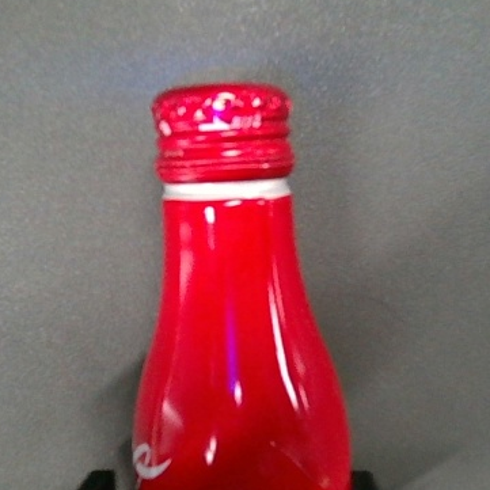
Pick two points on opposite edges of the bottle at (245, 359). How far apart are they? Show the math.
Real span ≈ 3.9 cm
Edges: (147, 359), (330, 359)
Span in the image = 330 - 147 = 183 px
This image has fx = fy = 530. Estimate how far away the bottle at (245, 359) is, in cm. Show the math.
Distance = focal length * real span / span in the image = 530 * 3.9 / 183 = 11.3 cm
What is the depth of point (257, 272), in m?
0.102
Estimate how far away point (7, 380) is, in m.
0.147
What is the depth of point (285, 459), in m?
0.105
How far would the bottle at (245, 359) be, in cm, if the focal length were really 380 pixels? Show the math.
Distance = focal length * real span / span in the image = 380 * 3.9 / 183 = 8.1 cm
